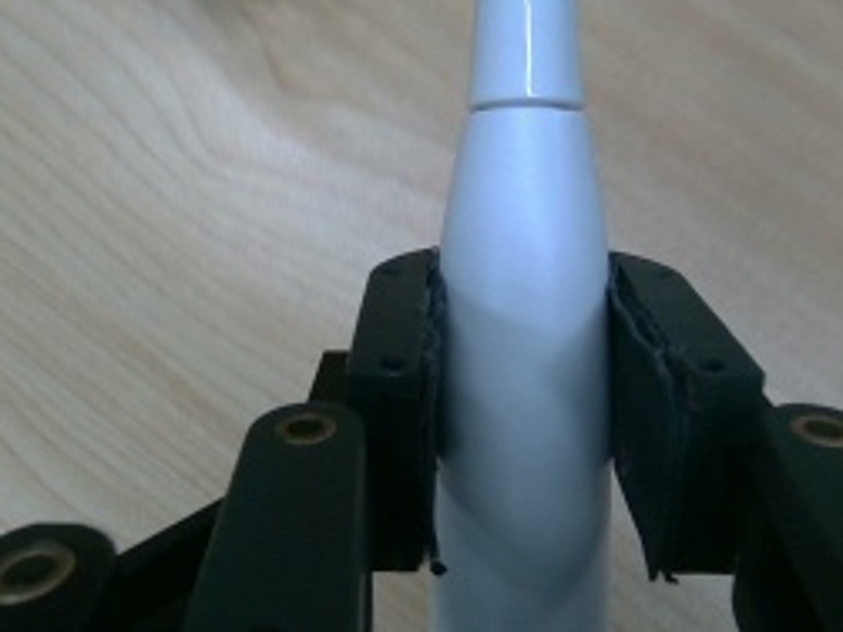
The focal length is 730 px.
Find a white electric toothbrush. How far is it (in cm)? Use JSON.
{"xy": [522, 479], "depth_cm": 9.2}
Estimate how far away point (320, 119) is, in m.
0.19
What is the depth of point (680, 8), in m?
0.19
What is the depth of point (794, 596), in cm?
6.3
